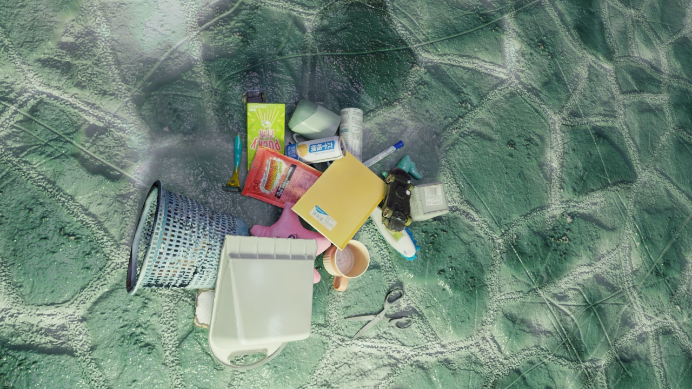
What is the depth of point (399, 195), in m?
1.12
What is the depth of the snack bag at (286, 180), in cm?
114.2
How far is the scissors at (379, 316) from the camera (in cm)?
119.6
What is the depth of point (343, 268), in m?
1.09
